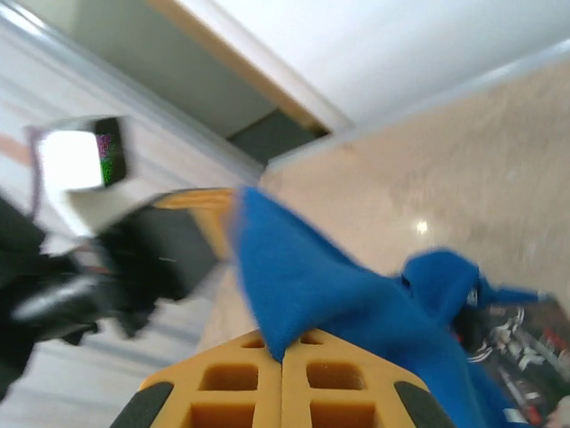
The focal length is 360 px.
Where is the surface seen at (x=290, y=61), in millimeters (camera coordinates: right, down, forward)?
(12, -309, 718)

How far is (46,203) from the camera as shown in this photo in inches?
28.15

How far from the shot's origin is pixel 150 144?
0.852 m

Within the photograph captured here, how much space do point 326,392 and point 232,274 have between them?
0.789 m

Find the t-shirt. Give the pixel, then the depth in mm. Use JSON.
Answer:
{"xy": [343, 287], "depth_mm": 89}

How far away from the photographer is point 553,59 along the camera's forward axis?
447mm

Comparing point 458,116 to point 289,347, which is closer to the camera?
point 289,347

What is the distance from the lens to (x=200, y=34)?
71.6 centimetres

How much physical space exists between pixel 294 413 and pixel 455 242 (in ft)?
1.407

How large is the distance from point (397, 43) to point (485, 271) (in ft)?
1.359

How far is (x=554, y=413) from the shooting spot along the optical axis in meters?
0.278

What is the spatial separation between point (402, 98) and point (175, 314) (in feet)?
2.283

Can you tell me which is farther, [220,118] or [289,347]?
[220,118]

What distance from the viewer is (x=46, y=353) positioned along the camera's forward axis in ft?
2.242

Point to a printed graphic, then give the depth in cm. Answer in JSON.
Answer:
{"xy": [528, 346], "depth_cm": 31.2}

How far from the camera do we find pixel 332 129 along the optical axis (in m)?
0.869

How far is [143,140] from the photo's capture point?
845 mm

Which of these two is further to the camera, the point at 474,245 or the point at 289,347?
the point at 474,245

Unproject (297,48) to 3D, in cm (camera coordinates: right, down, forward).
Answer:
(2.4, -31.9, 68.1)
